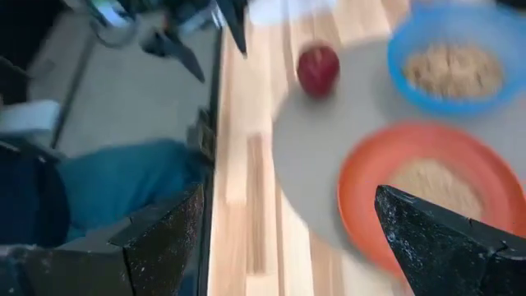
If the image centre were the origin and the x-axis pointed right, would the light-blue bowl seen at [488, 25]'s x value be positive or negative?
positive
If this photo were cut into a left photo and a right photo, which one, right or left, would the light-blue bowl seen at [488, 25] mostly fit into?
right
